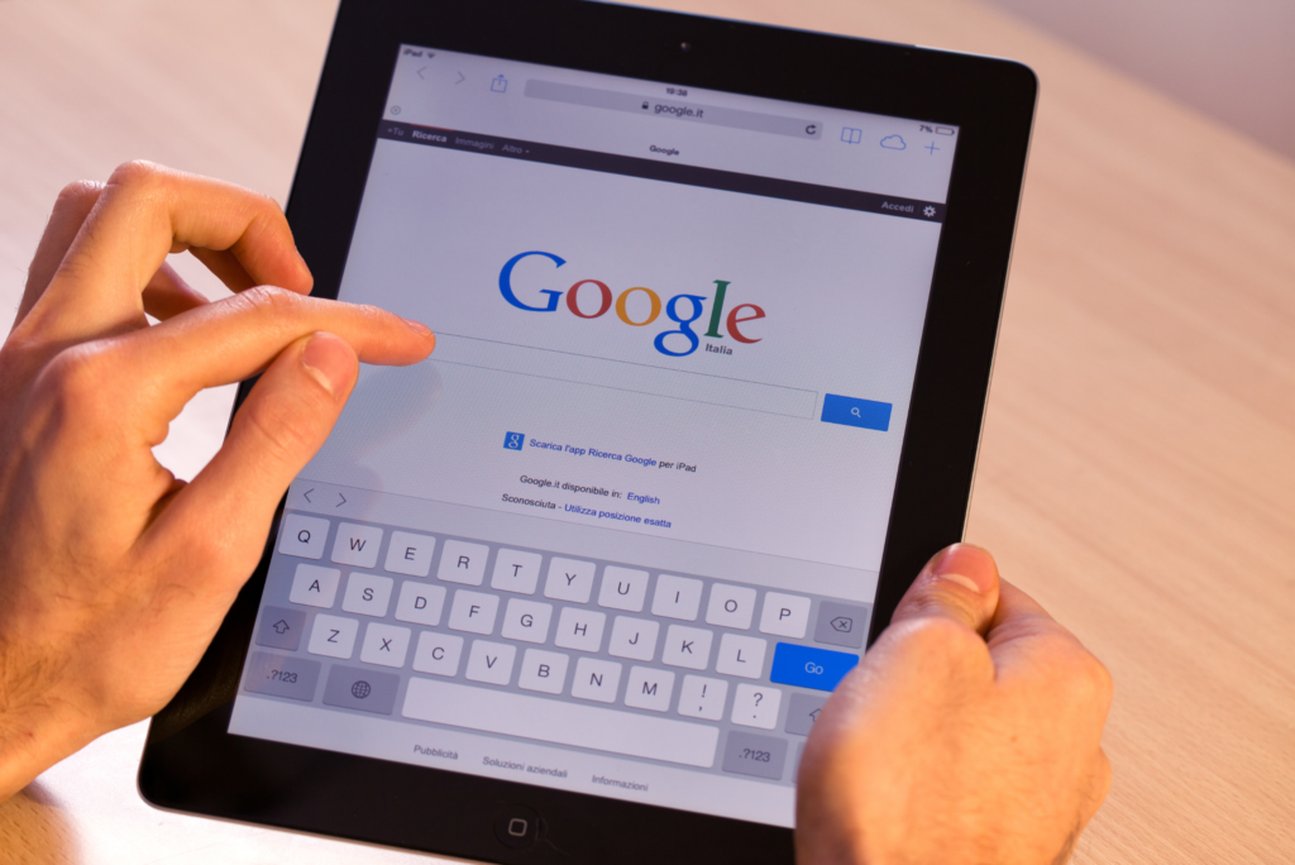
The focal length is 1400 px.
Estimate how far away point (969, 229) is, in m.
0.371
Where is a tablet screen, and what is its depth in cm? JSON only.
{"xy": [605, 434], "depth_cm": 36.5}
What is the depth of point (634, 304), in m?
0.371
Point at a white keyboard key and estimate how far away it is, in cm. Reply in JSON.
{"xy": [560, 721], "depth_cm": 35.1}
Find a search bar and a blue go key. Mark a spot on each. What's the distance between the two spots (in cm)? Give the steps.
Search bar: pixel (627, 377), depth ≈ 36.8 cm
Blue go key: pixel (810, 665), depth ≈ 35.3 cm
Difference in the image plane ≈ 8.7 cm
Depth difference = 36.8 - 35.3 = 1.5 cm
Total distance = sqrt(difference in the image plane^2 + depth difference^2) = sqrt(8.7^2 + 1.5^2) = 8.8 cm
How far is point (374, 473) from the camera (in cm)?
36.4
